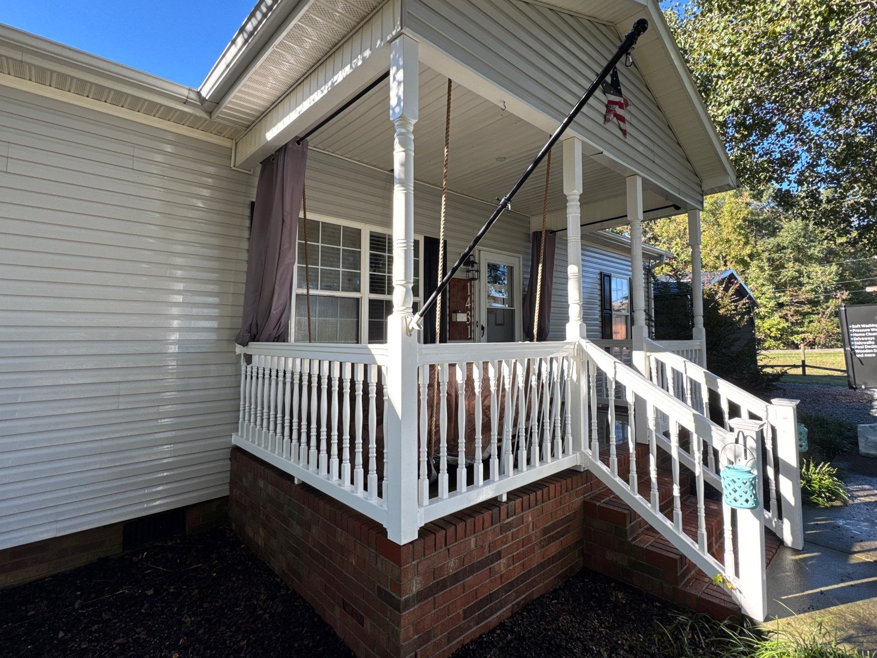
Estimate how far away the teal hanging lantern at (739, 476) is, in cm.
233.0
